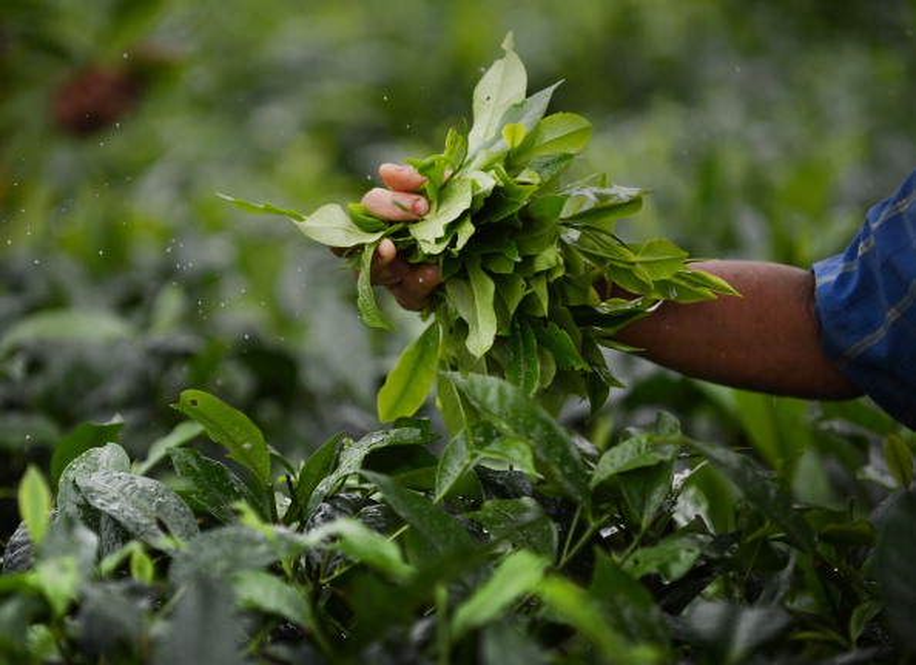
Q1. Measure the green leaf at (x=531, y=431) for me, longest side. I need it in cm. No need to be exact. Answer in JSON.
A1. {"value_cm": 10}

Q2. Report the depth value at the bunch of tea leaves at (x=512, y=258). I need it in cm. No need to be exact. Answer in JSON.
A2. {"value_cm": 94}

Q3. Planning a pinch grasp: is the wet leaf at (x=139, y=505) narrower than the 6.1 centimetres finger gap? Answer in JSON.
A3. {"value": true}

